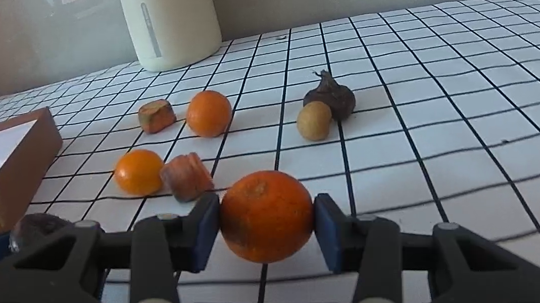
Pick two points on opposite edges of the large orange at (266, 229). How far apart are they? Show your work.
True span ≈ 3.3 cm
Opposite edges: (266, 170), (266, 262)
Span in the image = 262 - 170 = 92 px
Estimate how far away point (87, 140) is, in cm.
36.3
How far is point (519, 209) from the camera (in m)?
0.157
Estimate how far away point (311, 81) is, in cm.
37.1
